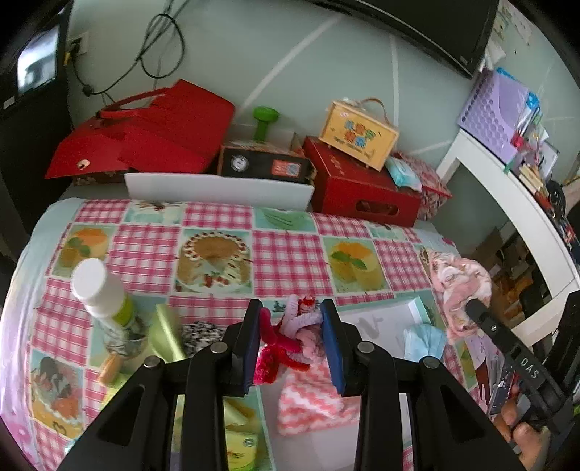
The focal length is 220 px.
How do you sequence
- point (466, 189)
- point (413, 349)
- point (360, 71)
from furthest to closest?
point (466, 189) → point (360, 71) → point (413, 349)

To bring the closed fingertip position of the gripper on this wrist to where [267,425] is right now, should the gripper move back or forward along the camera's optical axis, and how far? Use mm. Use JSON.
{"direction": "forward", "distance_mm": 61}

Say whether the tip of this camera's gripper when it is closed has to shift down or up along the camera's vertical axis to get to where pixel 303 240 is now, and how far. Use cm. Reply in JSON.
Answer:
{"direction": "up", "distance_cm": 5.1}

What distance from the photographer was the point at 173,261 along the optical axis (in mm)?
304

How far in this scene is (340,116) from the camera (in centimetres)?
51.9

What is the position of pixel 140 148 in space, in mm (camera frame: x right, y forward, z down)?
(-288, 329, -197)

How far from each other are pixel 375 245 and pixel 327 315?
37.1 centimetres

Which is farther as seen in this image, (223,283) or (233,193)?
(233,193)

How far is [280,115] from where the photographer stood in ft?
1.950

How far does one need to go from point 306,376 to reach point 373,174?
0.543m

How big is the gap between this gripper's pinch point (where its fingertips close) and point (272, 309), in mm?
180

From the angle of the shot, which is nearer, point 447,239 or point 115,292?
point 115,292

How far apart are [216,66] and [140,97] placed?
22.5 cm

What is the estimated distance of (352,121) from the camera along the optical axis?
513mm

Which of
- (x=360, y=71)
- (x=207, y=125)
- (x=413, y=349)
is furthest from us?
(x=360, y=71)

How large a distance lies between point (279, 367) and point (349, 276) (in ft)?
0.921

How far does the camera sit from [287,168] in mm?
430

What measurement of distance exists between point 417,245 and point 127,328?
1.955ft

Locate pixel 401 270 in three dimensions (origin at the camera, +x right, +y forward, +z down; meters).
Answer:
(0.230, 0.415, 0.044)

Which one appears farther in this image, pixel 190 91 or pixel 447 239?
pixel 447 239

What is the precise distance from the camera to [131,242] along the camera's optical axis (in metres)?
0.298

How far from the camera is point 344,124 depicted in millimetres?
529

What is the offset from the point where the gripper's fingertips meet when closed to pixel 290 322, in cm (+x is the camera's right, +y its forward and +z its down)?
(0.1, -1.8, 0.4)

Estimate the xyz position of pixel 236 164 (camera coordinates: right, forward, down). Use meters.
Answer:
(-0.099, 0.392, -0.161)

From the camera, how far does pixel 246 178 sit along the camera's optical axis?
0.415 meters

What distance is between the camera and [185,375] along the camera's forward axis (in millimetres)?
68

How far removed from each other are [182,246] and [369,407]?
33.8 cm
